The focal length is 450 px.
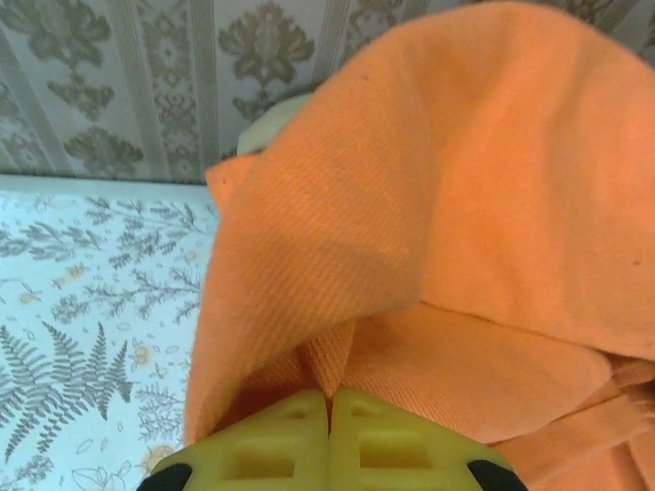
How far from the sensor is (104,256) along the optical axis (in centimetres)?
39.1

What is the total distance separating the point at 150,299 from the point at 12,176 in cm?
18.9

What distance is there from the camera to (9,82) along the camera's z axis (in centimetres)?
33.3

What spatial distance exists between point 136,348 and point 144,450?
0.257ft

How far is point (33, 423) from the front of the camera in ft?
1.07

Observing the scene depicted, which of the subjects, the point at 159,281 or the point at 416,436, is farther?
the point at 159,281

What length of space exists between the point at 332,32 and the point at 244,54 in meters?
0.07

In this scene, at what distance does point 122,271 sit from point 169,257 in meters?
0.04

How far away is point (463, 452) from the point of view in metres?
0.07

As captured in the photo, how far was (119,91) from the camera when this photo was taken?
0.35m

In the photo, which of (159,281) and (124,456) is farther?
(159,281)

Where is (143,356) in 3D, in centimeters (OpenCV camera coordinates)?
(-15.0, 9.1, 36.1)

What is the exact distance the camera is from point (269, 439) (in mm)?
71

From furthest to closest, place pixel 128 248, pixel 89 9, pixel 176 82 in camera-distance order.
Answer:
pixel 128 248
pixel 176 82
pixel 89 9

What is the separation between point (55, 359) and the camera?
0.35 meters

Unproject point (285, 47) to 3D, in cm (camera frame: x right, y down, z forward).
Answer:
(-3.1, -14.3, 31.9)

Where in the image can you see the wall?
(101,72)

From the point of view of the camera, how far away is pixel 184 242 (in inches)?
16.19
